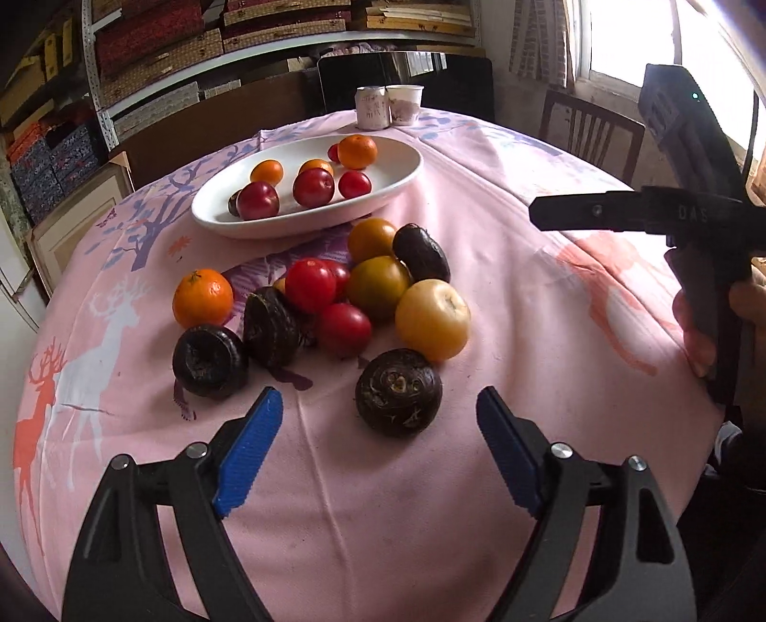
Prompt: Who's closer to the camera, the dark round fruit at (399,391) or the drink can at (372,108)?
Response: The dark round fruit.

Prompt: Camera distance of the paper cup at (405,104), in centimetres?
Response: 46.0 centimetres.

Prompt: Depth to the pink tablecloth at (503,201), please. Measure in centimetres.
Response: 26.8 centimetres.

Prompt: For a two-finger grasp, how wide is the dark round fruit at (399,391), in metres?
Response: 0.040 metres.

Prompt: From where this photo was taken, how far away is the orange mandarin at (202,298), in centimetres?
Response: 16.4 centimetres.

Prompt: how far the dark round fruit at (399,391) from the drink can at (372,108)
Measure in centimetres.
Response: 53.5 centimetres.

